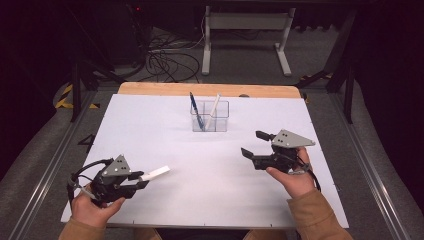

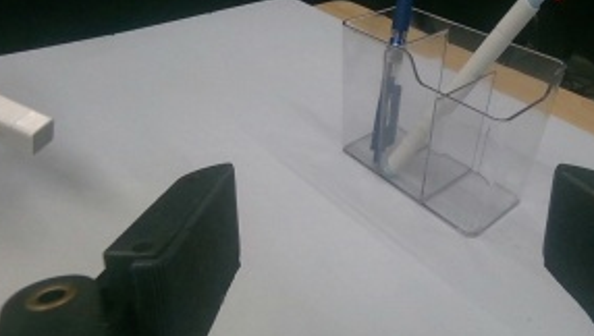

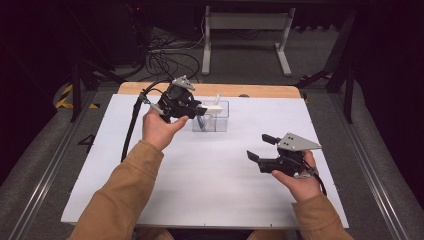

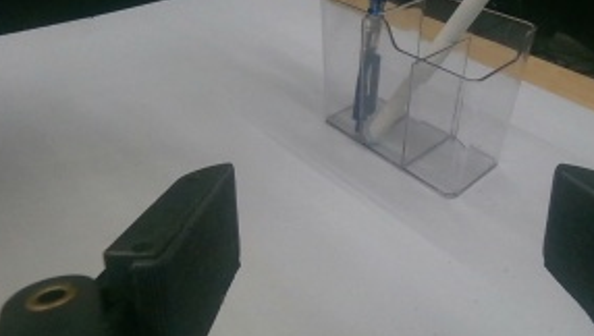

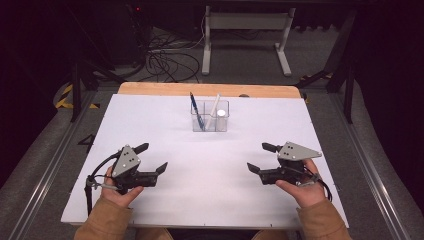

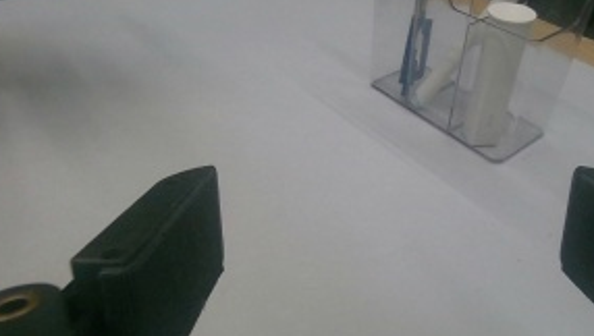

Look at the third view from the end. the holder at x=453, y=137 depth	25.7 cm
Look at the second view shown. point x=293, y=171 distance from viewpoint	33.4 cm
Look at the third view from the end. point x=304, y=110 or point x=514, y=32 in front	point x=514, y=32
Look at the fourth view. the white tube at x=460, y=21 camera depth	26.6 cm
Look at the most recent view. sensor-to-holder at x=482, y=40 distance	24.8 cm
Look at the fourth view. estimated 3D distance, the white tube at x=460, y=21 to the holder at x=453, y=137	7.3 cm
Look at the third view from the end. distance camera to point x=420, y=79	25.6 cm
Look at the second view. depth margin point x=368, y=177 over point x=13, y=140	4.8 cm
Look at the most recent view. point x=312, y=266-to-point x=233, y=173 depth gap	5.6 cm
